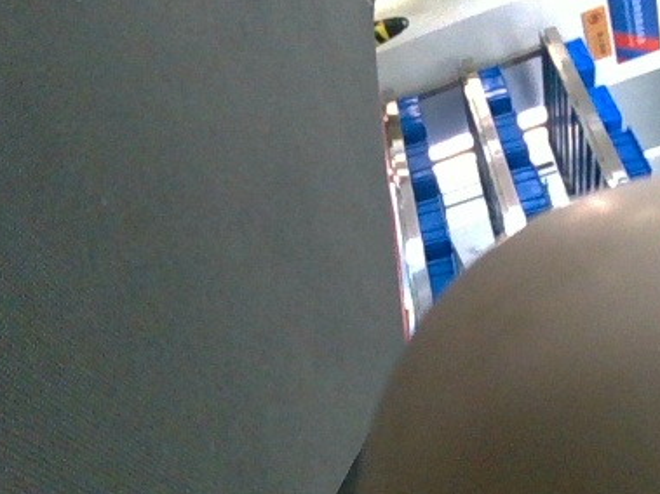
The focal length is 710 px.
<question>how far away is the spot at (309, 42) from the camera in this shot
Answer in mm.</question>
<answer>827mm.</answer>
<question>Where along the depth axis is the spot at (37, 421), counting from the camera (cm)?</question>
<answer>25.0cm.</answer>
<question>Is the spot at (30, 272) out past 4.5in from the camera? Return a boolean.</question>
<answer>True</answer>
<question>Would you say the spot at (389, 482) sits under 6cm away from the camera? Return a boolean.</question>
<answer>False</answer>
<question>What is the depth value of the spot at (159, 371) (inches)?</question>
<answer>12.9in.</answer>
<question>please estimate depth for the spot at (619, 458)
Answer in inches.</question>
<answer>2.5in.</answer>
